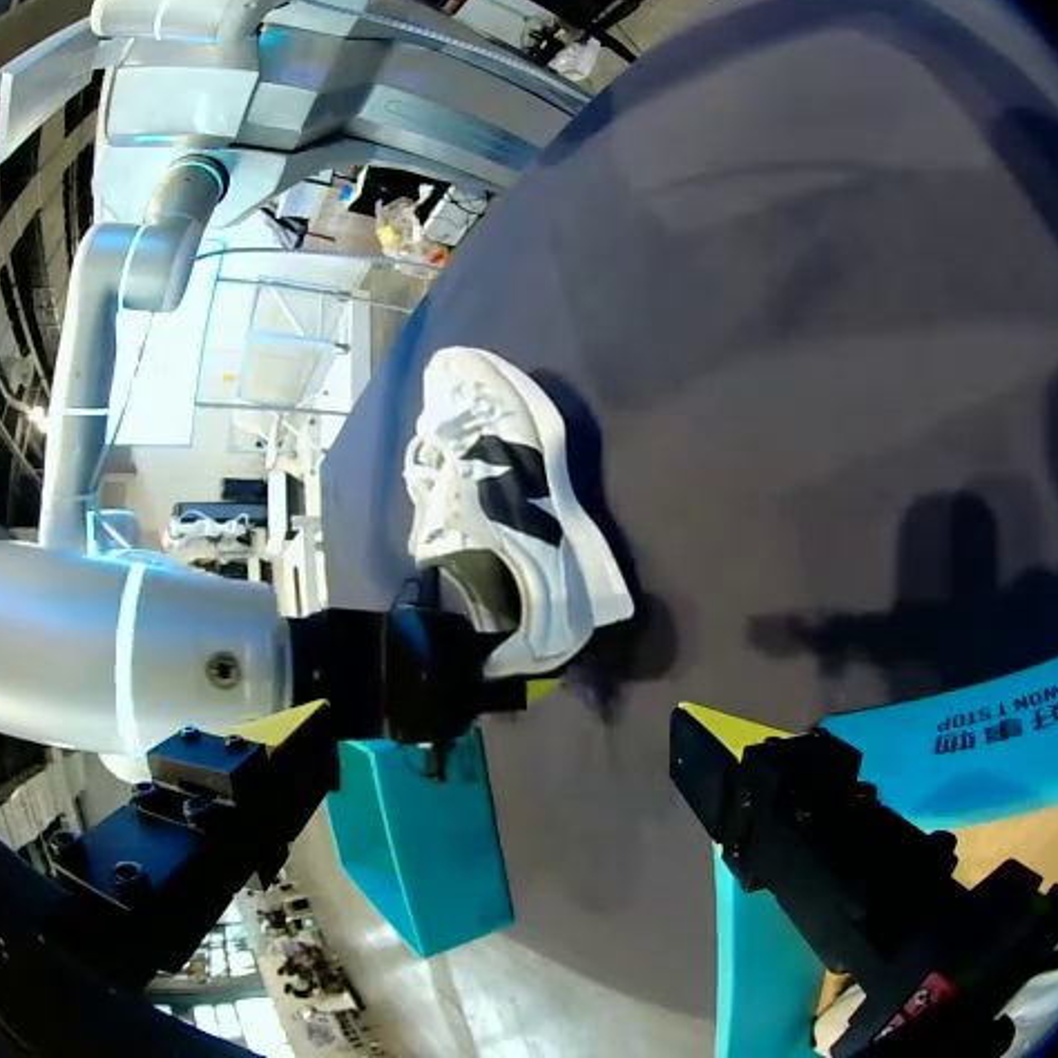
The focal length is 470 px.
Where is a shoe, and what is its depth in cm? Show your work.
Location: (505, 532)
Edge pixels: (409, 544), (570, 482)
Size in the image = √((570 - 409)² + (544 - 482)²) = 173 px
Actual size ≈ 13.0 cm
Distance = focal length × actual size / size in the image = 470 × 13.0 / 173 = 35.3 cm
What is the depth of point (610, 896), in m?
0.352
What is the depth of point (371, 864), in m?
0.680
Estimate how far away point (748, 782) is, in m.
0.069
